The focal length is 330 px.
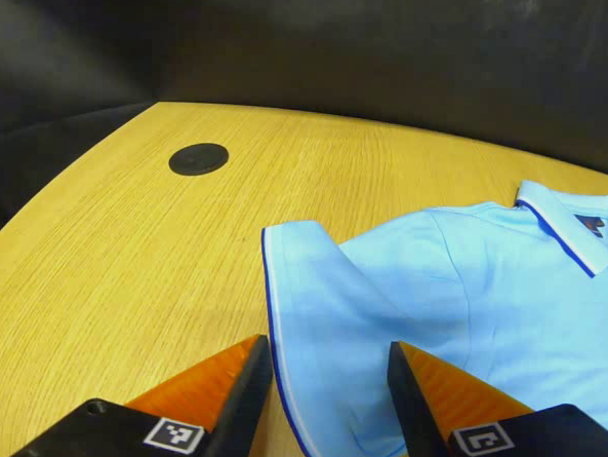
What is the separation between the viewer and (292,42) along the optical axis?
0.931ft

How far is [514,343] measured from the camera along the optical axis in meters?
0.142

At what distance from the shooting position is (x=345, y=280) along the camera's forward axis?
0.163 metres

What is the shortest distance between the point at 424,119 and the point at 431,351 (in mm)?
280

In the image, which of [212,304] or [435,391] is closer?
[435,391]

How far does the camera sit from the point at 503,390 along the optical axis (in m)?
0.121

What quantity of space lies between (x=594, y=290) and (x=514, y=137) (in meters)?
0.228

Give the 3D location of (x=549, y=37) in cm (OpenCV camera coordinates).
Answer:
(24.0, -21.8, 20.4)

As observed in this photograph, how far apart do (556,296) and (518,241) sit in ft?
0.177

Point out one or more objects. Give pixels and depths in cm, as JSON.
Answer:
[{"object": "wooden table", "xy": [108, 272], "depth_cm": 16.8}, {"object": "light blue polo shirt", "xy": [526, 304], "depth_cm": 16.0}]

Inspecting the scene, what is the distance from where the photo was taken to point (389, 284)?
6.82 inches

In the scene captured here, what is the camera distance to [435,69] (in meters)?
0.273

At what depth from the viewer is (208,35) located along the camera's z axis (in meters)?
0.290

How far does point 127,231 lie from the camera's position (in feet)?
0.639

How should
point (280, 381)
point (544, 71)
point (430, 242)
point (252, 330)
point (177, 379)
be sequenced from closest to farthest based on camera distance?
1. point (177, 379)
2. point (280, 381)
3. point (252, 330)
4. point (430, 242)
5. point (544, 71)

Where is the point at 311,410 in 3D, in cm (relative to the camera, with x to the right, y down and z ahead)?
(0.1, 8.6, 11.8)

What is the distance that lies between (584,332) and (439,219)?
0.136m

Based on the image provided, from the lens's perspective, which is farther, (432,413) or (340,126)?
(340,126)
